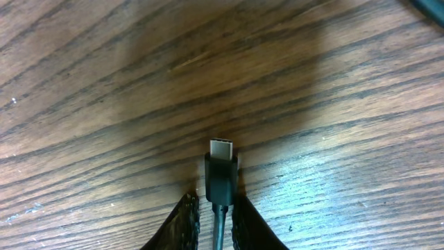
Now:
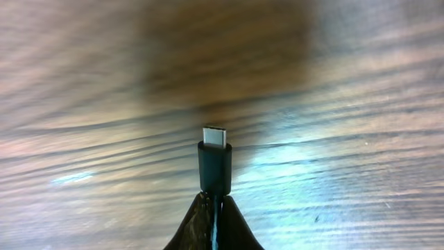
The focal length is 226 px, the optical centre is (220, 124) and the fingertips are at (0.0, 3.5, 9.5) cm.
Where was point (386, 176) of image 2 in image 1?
[354, 171]
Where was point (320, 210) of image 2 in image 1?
[292, 218]
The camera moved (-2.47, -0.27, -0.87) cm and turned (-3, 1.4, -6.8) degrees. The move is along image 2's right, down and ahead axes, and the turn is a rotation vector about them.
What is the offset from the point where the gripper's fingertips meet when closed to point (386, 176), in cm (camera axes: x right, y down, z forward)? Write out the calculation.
In image 1: (354, 171)
Lens distortion: small
With the camera's turn undone = (354, 171) rotated by (3, -1.4, 6.8) degrees = (340, 173)
Shift in x = 340 - 386 = -46 px
Pixels from centre = 340 - 220 = 120 px
Depth = (focal length * move right - pixels from centre * move ahead) / shift = (226 * (-2.47) - 120 * (-0.87)) / (-46) = (-558.22 - (-104.4)) / (-46) = -453.82 / (-46) = 9.9 cm
Right of the camera ~ 7.4 cm
Down from the camera ~ 2.3 cm
From the fingertips = (right, down, depth) - fingertips = (7.4, 2.3, 9.9) - (0.0, 3.5, 9.5) = (7.4, -1.2, 0.4) cm
If I closed now, would that point be between the fingertips? no
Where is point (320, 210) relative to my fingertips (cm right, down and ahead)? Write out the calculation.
In image 1: (292, 218)
Lens distortion: small
With the camera's turn undone = (292, 218) rotated by (3, -1.4, 6.8) degrees = (274, 211)
Shift in x = 274 - 320 = -46 px
Pixels from centre = 274 - 220 = 54 px
Depth = (focal length * move right - pixels from centre * move ahead) / shift = (226 * (-2.47) - 54 * (-0.87)) / (-46) = (-558.22 - (-46.98)) / (-46) = -511.24 / (-46) = 11.1 cm
Right of the camera = (x - centre x) * depth / focal length = (320 - 220) * 11.1 / 226 = 4.9 cm
Down from the camera = (y - centre y) * depth / focal length = (210 - 124) * 11.1 / 226 = 4.2 cm
From the fingertips = (right, down, depth) - fingertips = (4.9, 4.2, 11.1) - (0.0, 3.5, 9.5) = (4.9, 0.7, 1.6) cm
If I closed now, would that point be between the fingertips? no
